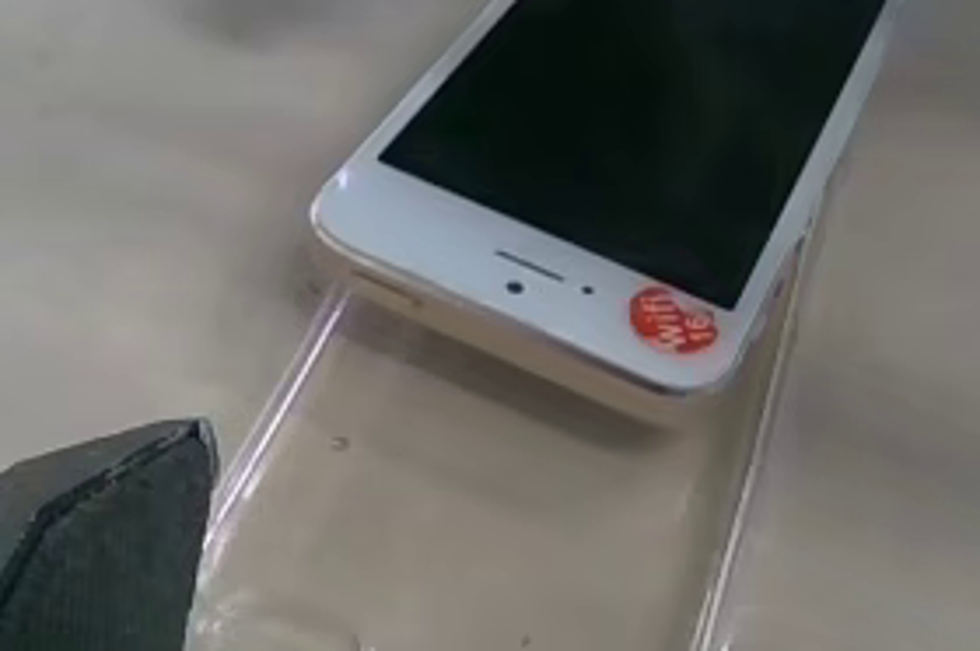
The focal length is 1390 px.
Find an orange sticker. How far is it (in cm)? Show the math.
Location: (670, 323)
Edge pixels: (631, 302), (711, 345)
Span in the image = sqrt((711 - 631)^2 + (345 - 302)^2) = 91 px
Real span ≈ 1.1 cm
Distance = focal length * real span / span in the image = 1390 * 1.1 / 91 = 16.8 cm
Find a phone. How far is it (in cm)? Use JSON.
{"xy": [586, 197], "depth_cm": 18.0}
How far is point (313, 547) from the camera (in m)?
0.150
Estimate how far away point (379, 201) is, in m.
0.173
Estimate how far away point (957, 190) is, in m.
0.217
